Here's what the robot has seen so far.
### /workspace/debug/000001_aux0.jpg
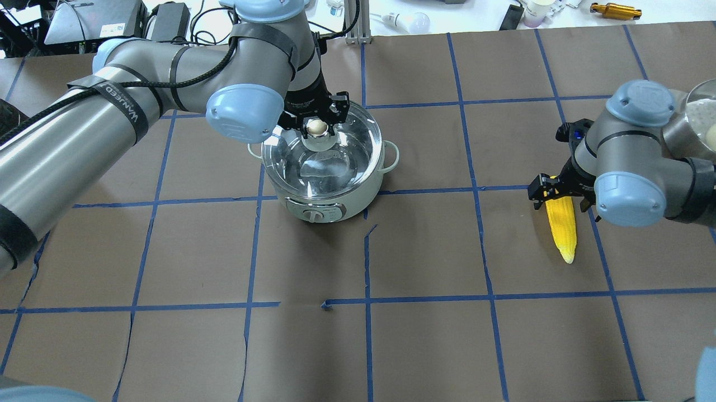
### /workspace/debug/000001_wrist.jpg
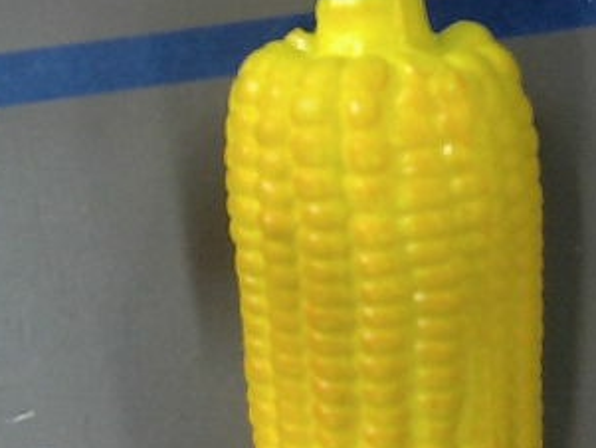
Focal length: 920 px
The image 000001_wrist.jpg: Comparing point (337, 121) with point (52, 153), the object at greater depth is point (52, 153).
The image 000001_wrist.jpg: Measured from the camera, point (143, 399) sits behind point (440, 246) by 5.2 cm.
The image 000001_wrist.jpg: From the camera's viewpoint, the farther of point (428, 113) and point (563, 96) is point (563, 96).
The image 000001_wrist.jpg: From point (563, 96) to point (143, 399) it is 10.2 cm.
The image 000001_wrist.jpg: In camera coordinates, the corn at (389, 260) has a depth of 13.7 cm.
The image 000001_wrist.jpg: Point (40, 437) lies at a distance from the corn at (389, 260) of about 9.2 cm.
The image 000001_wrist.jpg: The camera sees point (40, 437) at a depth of 18.9 cm.
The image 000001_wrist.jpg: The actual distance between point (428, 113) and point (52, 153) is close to 7.6 cm.
